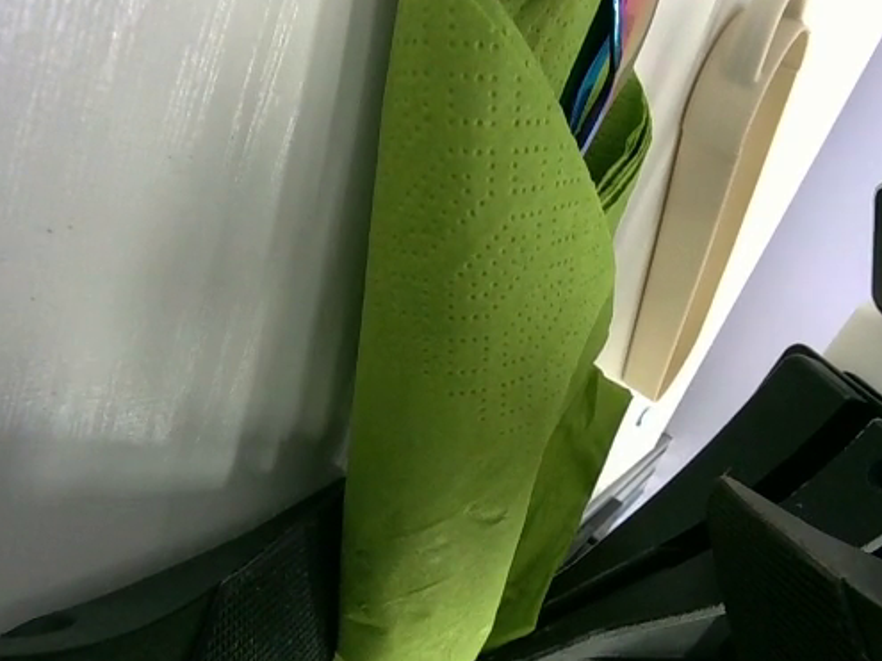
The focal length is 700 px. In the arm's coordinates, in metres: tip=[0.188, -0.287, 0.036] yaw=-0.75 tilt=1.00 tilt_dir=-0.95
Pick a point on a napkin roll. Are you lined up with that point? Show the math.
Napkin roll: pixel (480, 332)
Spot straight below the gripper: (406, 418)
Offset right in the image ≈ -0.003 m
Offset up in the image ≈ 0.057 m
Image right, in the arm's axes = (cos(yaw), sin(yaw)) = (cos(-0.75), sin(-0.75)) = (0.732, -0.682)
Image up, in the arm's axes = (-sin(yaw), cos(yaw)) = (0.682, 0.732)
Move = offset right × image right + offset up × image up = -0.003 × (0.732, -0.682) + 0.057 × (0.682, 0.732) = (0.037, 0.044) m
Goal = tip + move = (0.188, -0.287) + (0.037, 0.044) = (0.225, -0.243) m
Distance to move = √(0.037² + 0.044²) = 0.057 m
Lined up (within 0.02 m)? 0.057 ≥ 0.02, so no
